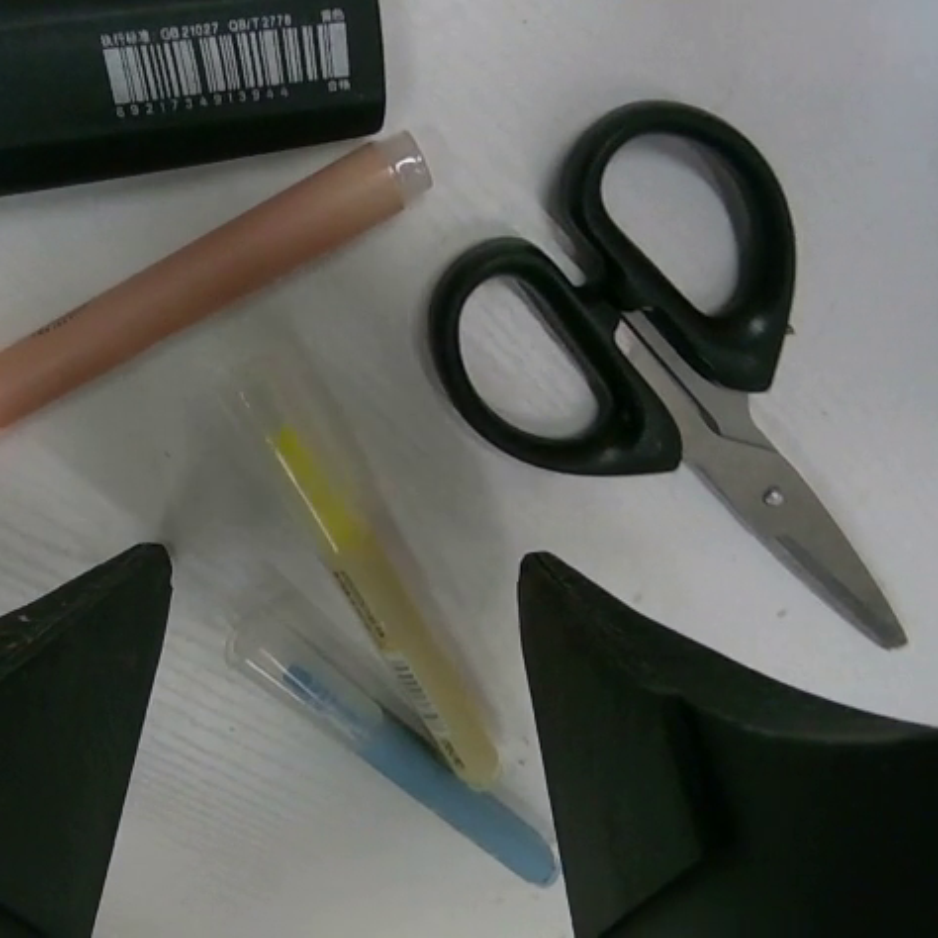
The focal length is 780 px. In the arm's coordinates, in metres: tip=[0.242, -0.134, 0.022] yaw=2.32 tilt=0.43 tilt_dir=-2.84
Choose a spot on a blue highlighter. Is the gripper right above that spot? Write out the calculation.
Blue highlighter: at (268, 652)
Where the gripper would land: (339, 563)
Offset right in the picture ~ -0.015 m
Offset up in the picture ~ -0.027 m
Picture right, in the arm's axes = (cos(yaw), sin(yaw)) = (cos(2.32), sin(2.32)) = (-0.681, 0.732)
Picture up, in the arm's axes = (-sin(yaw), cos(yaw)) = (-0.732, -0.681)
Move = offset right * picture right + offset up * picture up = -0.015 * (-0.681, 0.732) + (-0.027) * (-0.732, -0.681) = (0.030, 0.007) m
New position = tip + move = (0.242, -0.134) + (0.030, 0.007) = (0.272, -0.127) m
Length of the move = sqrt(0.030**2 + 0.007**2) = 0.031 m
Lined up (within 0.02 m)? 0.031 >= 0.02, so no
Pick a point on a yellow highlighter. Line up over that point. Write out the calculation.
Yellow highlighter: at (321, 468)
Where the gripper would land: (339, 563)
Offset right in the picture ~ -0.003 m
Offset up in the picture ~ 0.019 m
Picture right, in the arm's axes = (cos(yaw), sin(yaw)) = (cos(2.32), sin(2.32)) = (-0.681, 0.732)
Picture up, in the arm's axes = (-sin(yaw), cos(yaw)) = (-0.732, -0.681)
Move = offset right * picture right + offset up * picture up = -0.003 * (-0.681, 0.732) + 0.019 * (-0.732, -0.681) = (-0.012, -0.015) m
New position = tip + move = (0.242, -0.134) + (-0.012, -0.015) = (0.230, -0.149) m
Length of the move = sqrt((-0.012)**2 + (-0.015)**2) = 0.019 m
Lined up already (within 0.02 m)? 0.019 < 0.02, so yes
